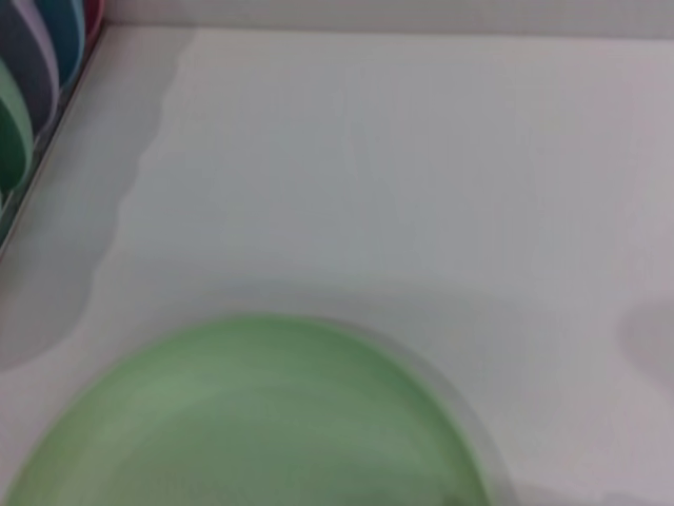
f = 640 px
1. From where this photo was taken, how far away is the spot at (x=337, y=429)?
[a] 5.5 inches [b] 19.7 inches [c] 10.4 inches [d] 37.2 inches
c
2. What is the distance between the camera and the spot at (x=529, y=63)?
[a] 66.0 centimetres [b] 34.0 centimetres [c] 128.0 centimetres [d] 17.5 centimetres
b
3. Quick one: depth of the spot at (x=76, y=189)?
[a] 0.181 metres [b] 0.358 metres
b
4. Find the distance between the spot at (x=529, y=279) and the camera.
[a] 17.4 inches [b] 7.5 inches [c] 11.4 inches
c
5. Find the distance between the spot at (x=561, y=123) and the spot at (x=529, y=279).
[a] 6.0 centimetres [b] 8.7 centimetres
b
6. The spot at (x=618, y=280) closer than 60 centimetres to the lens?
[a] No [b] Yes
b
